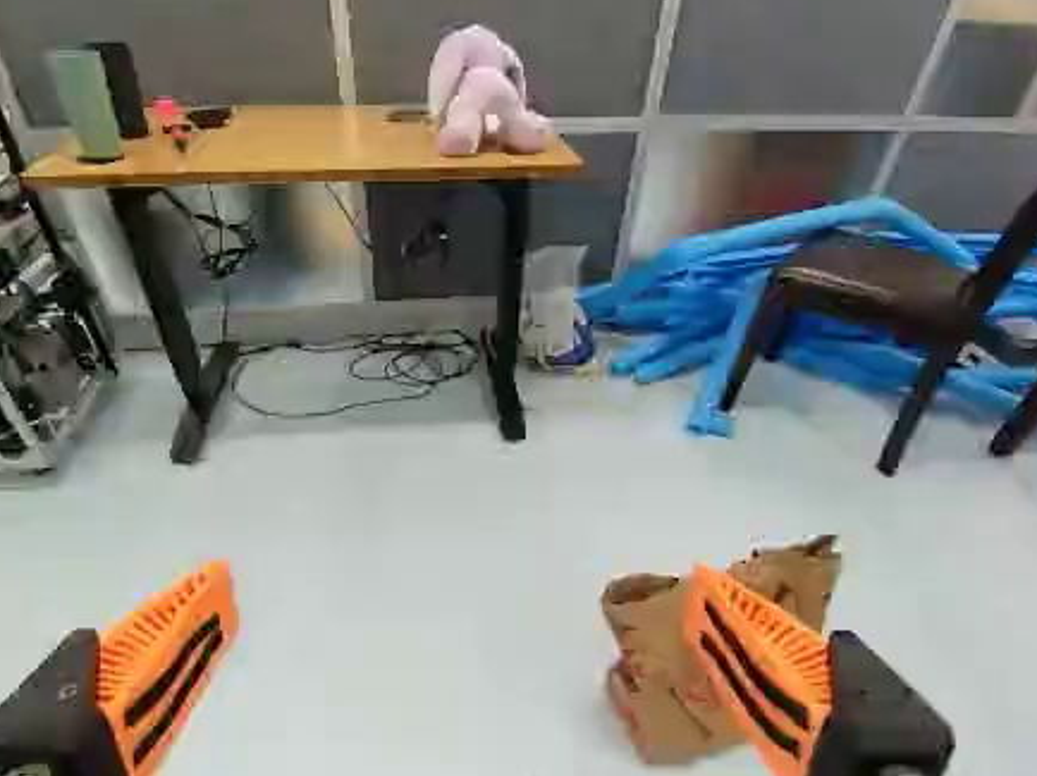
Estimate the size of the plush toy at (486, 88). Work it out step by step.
True size ≈ 19.9 cm
Opposite edges: (428, 91), (523, 87)
Size in the image = √((523 − 428)² + (91 − 87)²) = 95 px
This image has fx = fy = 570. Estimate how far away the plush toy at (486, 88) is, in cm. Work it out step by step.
Distance from the camera = focal length × true size / size in the image = 570 × 19.9 / 95 = 119.4 cm
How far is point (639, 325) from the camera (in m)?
1.991
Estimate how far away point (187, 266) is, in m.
1.717
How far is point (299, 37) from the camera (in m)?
1.382
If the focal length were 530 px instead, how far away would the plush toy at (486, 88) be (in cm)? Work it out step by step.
Distance from the camera = focal length × true size / size in the image = 530 × 19.9 / 95 = 111.0 cm
